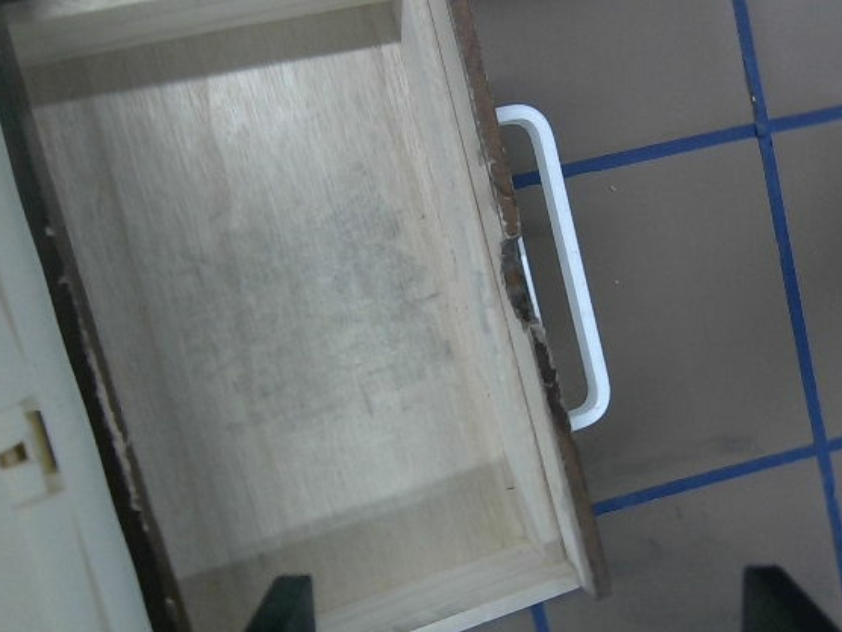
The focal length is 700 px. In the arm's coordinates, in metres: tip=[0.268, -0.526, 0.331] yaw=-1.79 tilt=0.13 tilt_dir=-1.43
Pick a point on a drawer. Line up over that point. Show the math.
Drawer: at (274, 194)
Where the gripper would land: (446, 415)
Gap right in the picture ≈ -0.084 m
Gap up in the picture ≈ 0.116 m
Picture right, in the arm's axes = (cos(yaw), sin(yaw)) = (cos(-1.79), sin(-1.79)) = (-0.217, -0.976)
Picture up, in the arm's axes = (-sin(yaw), cos(yaw)) = (0.976, -0.217)
Move = gap right × picture right + gap up × picture up = -0.084 × (-0.217, -0.976) + 0.116 × (0.976, -0.217) = (0.131, 0.057) m
Goal = tip + move = (0.268, -0.526) + (0.131, 0.057) = (0.399, -0.469) m
Length of the move = √(0.131² + 0.057²) = 0.143 m
Lined up before the move (within 0.02 m)? 0.143 ≥ 0.02, so no
